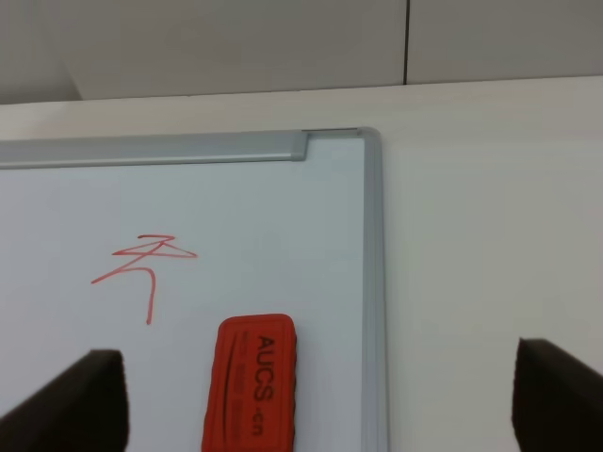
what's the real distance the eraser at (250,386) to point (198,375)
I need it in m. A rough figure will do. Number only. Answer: 0.05
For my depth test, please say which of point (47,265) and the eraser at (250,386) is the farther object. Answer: point (47,265)
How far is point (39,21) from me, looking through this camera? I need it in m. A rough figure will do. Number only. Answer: 0.64
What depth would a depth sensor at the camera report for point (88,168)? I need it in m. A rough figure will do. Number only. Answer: 0.60
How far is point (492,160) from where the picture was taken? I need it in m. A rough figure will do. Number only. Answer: 0.55
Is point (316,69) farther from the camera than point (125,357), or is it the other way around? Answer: point (316,69)
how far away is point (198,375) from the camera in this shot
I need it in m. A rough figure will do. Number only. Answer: 0.42
